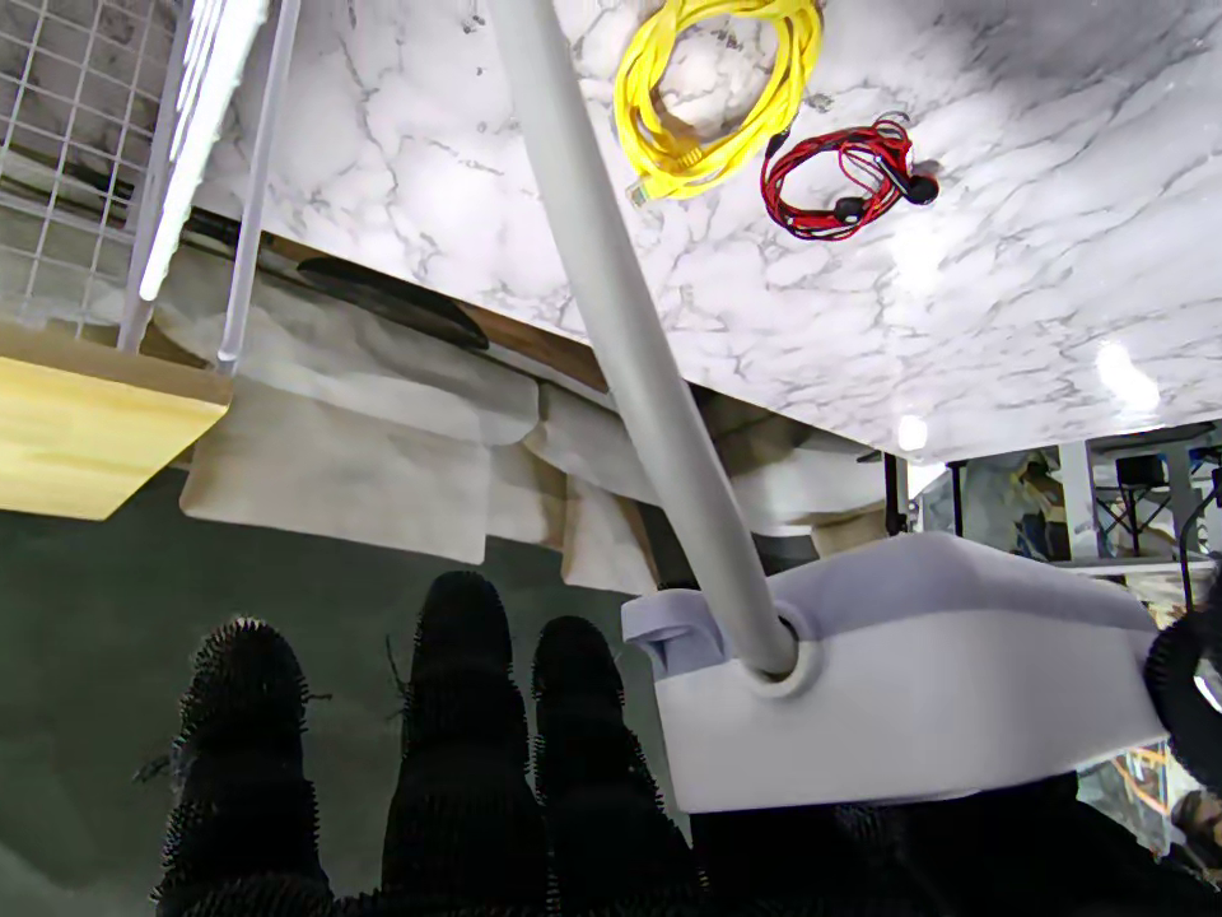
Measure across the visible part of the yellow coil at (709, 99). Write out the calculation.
True span ≈ 7.5 cm
Edges: (615, 99), (801, 99)
Apparent span = 801 − 615 = 186 px
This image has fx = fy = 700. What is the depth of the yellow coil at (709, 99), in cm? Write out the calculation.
Distance = focal length × true span / apparent span = 700 × 7.5 / 186 = 28.2 cm
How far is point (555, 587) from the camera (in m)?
0.863
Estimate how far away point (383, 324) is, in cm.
79.5
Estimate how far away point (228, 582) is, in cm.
61.7
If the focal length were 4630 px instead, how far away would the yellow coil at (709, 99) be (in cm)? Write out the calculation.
Distance = focal length × true span / apparent span = 4630 × 7.5 / 186 = 186.7 cm
